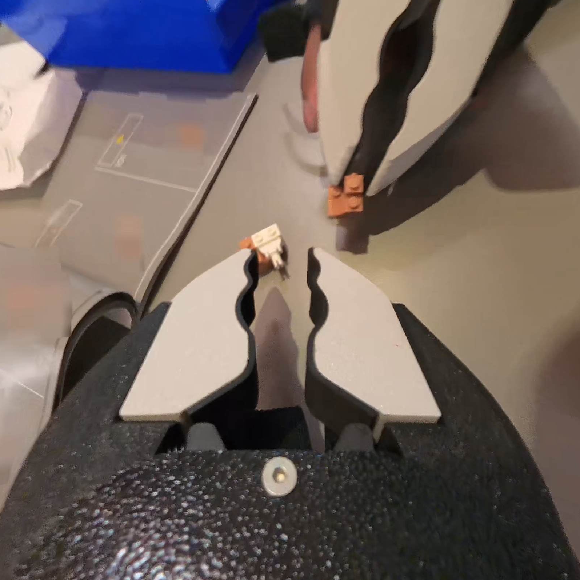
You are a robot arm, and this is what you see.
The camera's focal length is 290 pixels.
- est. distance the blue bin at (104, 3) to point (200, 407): 0.309m
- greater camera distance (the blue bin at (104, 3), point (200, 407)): the blue bin at (104, 3)
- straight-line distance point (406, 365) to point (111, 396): 0.070m
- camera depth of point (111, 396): 0.066m
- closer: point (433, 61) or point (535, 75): point (433, 61)
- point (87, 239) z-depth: 0.212m
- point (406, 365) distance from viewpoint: 0.075m
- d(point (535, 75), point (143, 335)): 0.245m
